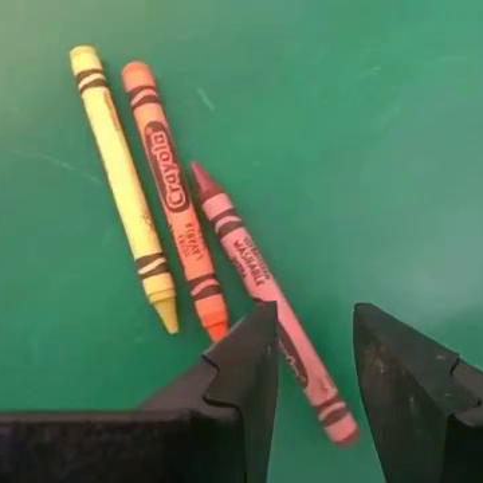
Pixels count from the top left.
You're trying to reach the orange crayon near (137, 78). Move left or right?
Left

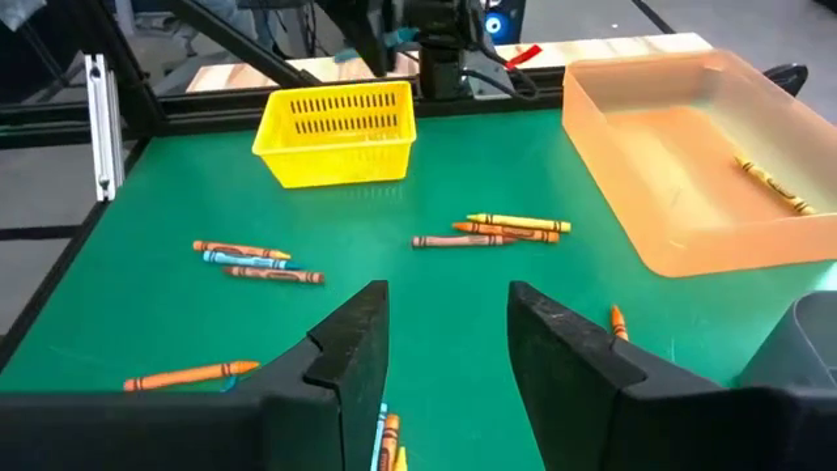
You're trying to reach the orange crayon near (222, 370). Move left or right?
Left

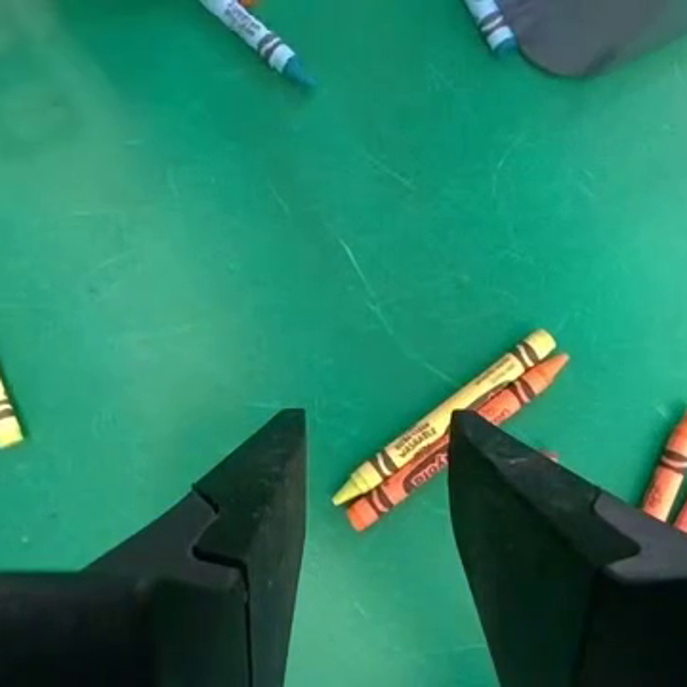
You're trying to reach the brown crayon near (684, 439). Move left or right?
Right

